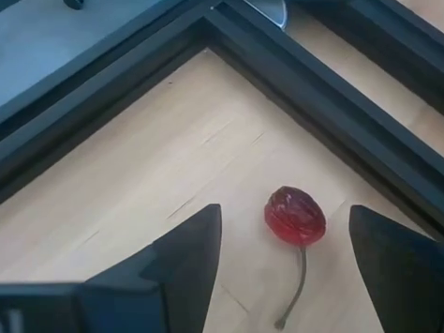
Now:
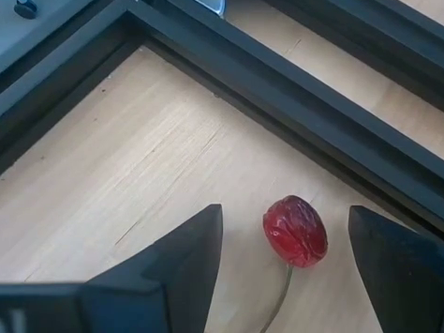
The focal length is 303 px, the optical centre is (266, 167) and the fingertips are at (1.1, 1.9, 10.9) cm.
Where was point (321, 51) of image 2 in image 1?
[367, 70]
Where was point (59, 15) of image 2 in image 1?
[145, 16]
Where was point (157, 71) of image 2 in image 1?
[219, 71]
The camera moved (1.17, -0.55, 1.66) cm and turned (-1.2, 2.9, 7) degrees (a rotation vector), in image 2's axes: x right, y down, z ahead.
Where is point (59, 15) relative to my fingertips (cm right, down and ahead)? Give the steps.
In image 1: (145, 16)
Lens distortion: small
With the camera's turn undone = (145, 16) rotated by (1.2, -2.9, -7) degrees = (107, 22)
Parallax in x = 107 - 59 = 48 px
Pixels from centre = 107 - 266 = -159 px
Depth = (focal length · move right - pixels from centre · move ahead) / parallax = (303 · 1.17 - (-159) · 1.66) / 48 = (354.51 - (-263.94)) / 48 = 618.45 / 48 = 12.9 cm
Right of the camera ≈ -9.0 cm
Down from the camera ≈ -6.6 cm
Offset = (right, down, depth) - fingertips = (-9.0, -6.6, 12.9) - (1.1, 1.9, 10.9) = (-10.1, -8.5, 2.0) cm
Is that point where the fingertips would close? no
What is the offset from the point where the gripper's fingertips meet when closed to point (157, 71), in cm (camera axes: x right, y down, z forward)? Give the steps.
In image 1: (219, 71)
Lens distortion: small
With the camera's turn undone = (219, 71) rotated by (1.2, -2.9, -7) degrees = (191, 70)
Parallax in x = 191 - 157 = 34 px
Pixels from centre = 191 - 266 = -75 px
Depth = (focal length · move right - pixels from centre · move ahead) / parallax = (303 · 1.17 - (-75) · 1.66) / 34 = (354.51 - (-124.5)) / 34 = 479.01 / 34 = 14.1 cm
Right of the camera = (x - centre x) · depth / focal length = (157 - 266) · 14.1 / 303 = -5.1 cm
Down from the camera = (y - centre y) · depth / focal length = (71 - 167) · 14.1 / 303 = -4.5 cm
Offset = (right, down, depth) - fingertips = (-5.1, -4.5, 14.1) - (1.1, 1.9, 10.9) = (-6.2, -6.4, 3.2) cm
Is that point where the fingertips would close? no
